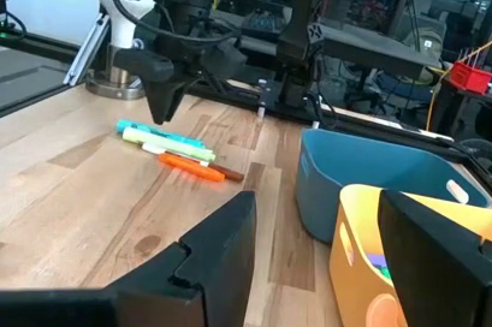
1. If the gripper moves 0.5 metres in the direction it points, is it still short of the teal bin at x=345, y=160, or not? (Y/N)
N
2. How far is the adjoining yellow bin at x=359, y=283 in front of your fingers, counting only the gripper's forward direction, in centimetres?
Approx. 13.3 centimetres.
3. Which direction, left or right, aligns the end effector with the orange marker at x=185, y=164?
Left, judging by the image.
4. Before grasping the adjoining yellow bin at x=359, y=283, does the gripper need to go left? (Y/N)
N
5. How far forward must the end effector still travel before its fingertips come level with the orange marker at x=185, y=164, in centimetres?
Estimated 33.9 centimetres.
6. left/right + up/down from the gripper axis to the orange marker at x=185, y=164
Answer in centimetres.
Go 12.6 centimetres left and 14.0 centimetres down.
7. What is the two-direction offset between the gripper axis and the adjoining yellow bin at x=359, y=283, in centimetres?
Go 4.7 centimetres right and 14.1 centimetres down.
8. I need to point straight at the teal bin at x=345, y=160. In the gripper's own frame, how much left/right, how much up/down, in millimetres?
Move the gripper 74 millimetres right and 149 millimetres down.
